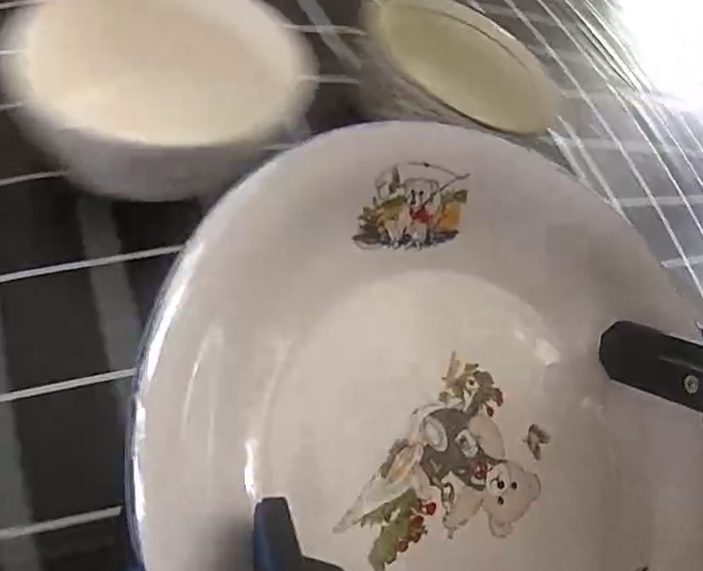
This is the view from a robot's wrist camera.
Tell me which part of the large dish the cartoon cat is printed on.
It's a cartoon bear, not a cat, printed in the middle.
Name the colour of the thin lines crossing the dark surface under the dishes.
White
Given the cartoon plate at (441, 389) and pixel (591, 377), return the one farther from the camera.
Pixel (591, 377)
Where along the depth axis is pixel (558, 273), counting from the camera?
17.5 cm
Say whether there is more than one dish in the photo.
Yes, there is more than one dish in the photo.
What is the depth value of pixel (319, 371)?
13.7 cm
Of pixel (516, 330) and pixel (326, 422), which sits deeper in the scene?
Pixel (516, 330)
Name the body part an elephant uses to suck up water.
Its trunk
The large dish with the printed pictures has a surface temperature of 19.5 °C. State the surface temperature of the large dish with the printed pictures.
The large dish's surface temperature is 19.5 °C.
